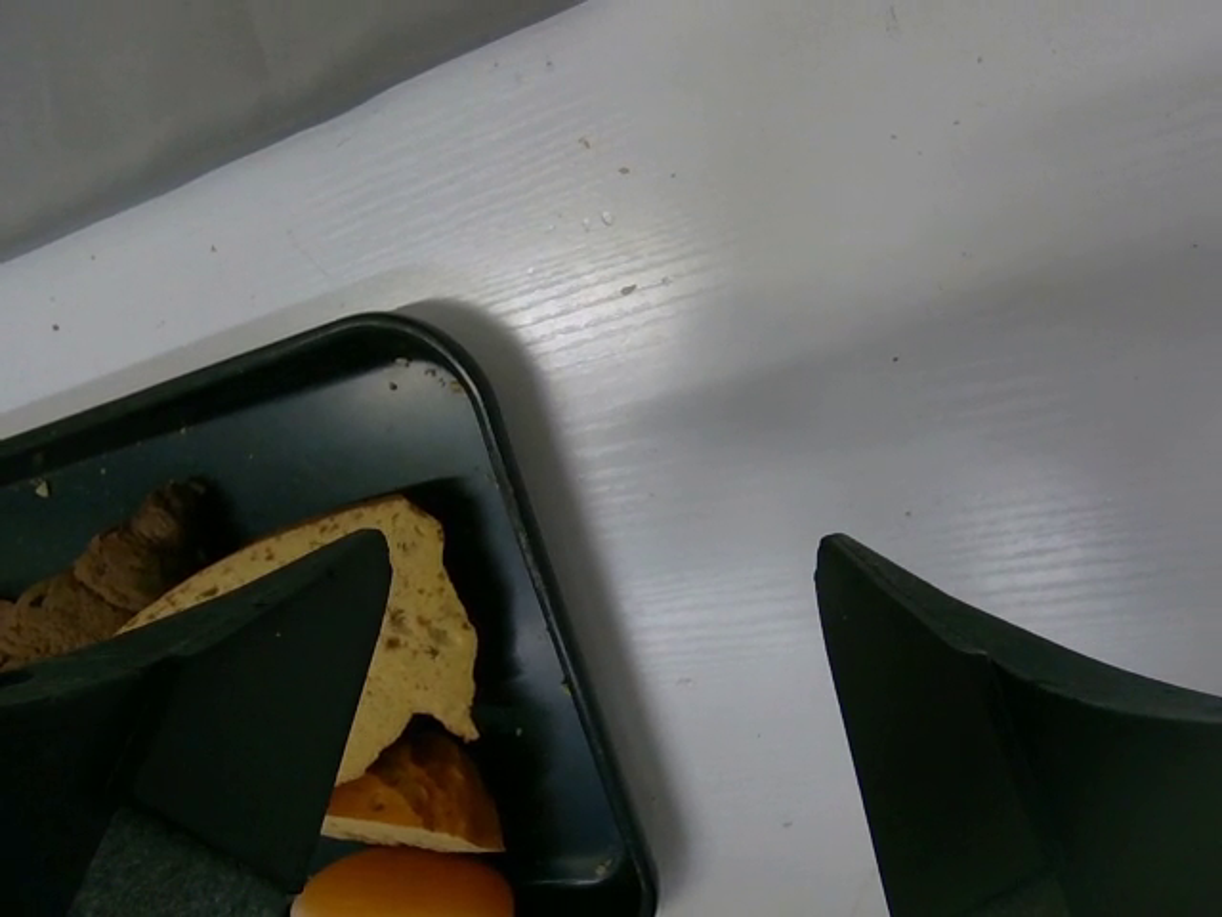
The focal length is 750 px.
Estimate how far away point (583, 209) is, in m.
0.22
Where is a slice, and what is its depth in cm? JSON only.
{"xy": [422, 797], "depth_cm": 24.5}
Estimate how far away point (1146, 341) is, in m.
0.20
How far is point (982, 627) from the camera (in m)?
0.09
